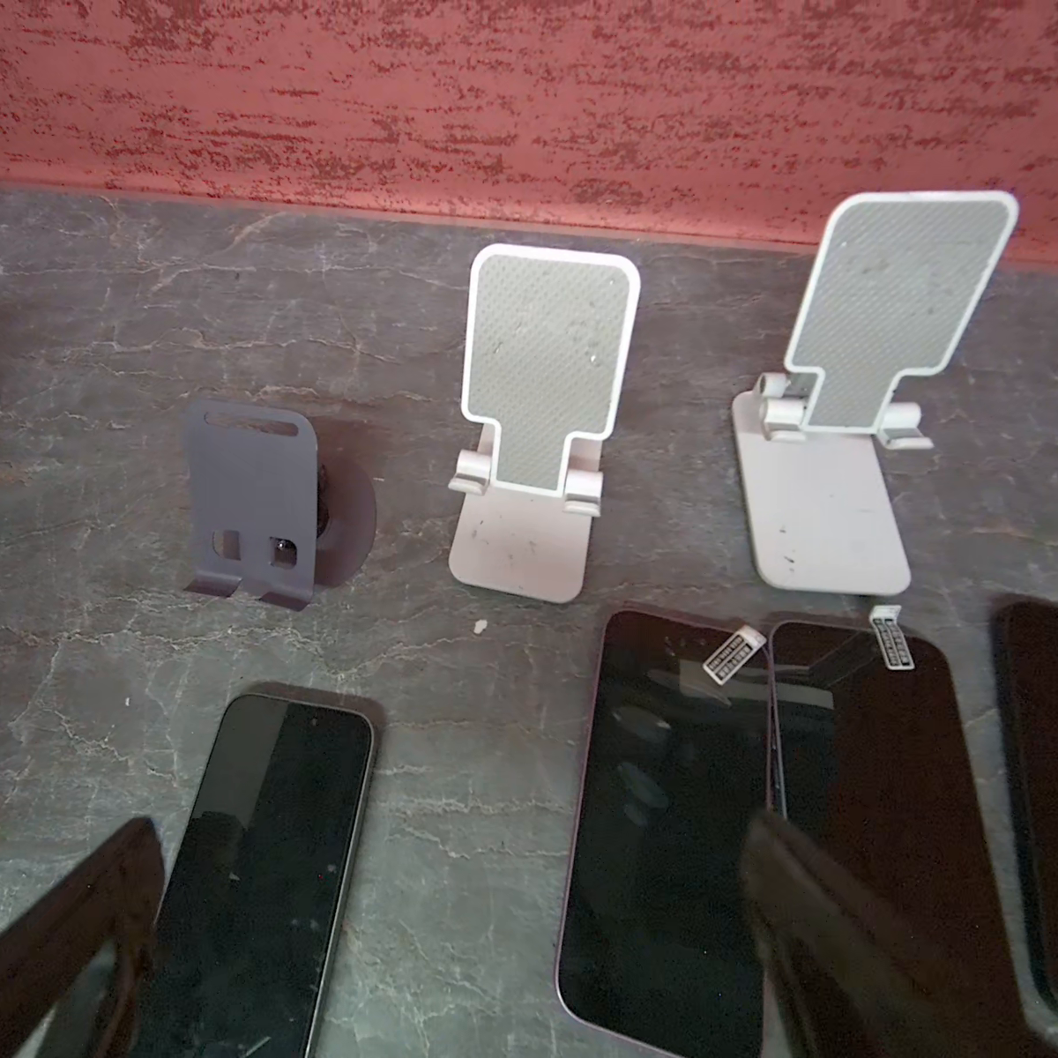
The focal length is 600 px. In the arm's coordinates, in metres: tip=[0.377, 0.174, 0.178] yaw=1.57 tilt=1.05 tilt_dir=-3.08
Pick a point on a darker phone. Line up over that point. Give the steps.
Darker phone: at (250, 909)
Where the gripper would land: (492, 906)
Offset right in the image ≈ -0.093 m
Offset up in the image ≈ -0.001 m
Image right, in the arm's axes = (cos(yaw), sin(yaw)) = (cos(1.57), sin(1.57)) = (0.001, 1.000)
Image up, in the arm's axes = (-sin(yaw), cos(yaw)) = (-1.000, 0.001)
Move = offset right × image right + offset up × image up = -0.093 × (0.001, 1.000) + (-0.001) × (-1.000, 0.001) = (0.001, -0.093) m
Goal = tip + move = (0.377, 0.174) + (0.001, -0.093) = (0.378, 0.081) m
Length of the move = √(0.001² + (-0.093)²) = 0.093 m
Lined up before moving (within 0.02 m)? 0.093 ≥ 0.02, so no
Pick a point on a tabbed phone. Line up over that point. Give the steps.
Tabbed phone: at (661, 979)
Where the gripper would land: (492, 906)
Offset right in the image ≈ 0.059 m
Offset up in the image ≈ -0.020 m
Image right, in the arm's axes = (cos(yaw), sin(yaw)) = (cos(1.57), sin(1.57)) = (0.001, 1.000)
Image up, in the arm's axes = (-sin(yaw), cos(yaw)) = (-1.000, 0.001)
Move = offset right × image right + offset up × image up = 0.059 × (0.001, 1.000) + (-0.020) × (-1.000, 0.001) = (0.020, 0.059) m
Goal = tip + move = (0.377, 0.174) + (0.020, 0.059) = (0.397, 0.233) m
Length of the move = √(0.020² + 0.059²) = 0.062 m
Lined up before moving (within 0.02 m)? 0.062 ≥ 0.02, so no
